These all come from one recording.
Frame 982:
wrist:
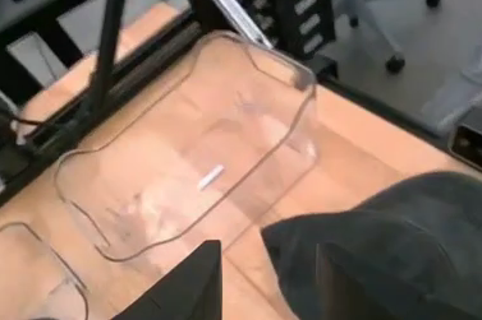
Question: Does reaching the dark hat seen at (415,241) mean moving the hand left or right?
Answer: right

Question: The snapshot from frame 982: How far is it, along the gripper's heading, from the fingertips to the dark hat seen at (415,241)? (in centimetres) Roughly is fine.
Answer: 19

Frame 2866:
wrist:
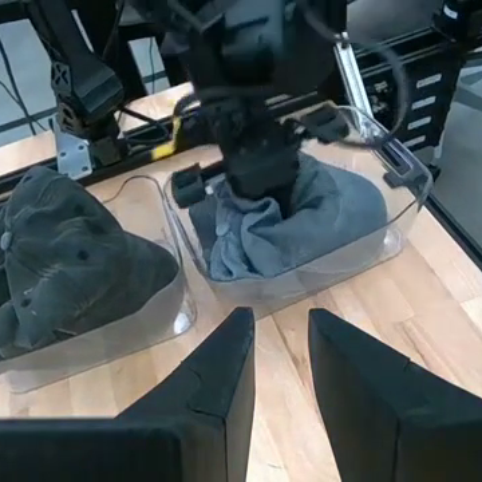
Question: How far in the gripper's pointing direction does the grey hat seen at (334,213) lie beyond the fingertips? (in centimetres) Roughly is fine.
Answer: 30

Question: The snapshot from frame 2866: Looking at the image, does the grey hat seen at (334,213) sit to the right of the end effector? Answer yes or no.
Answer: yes

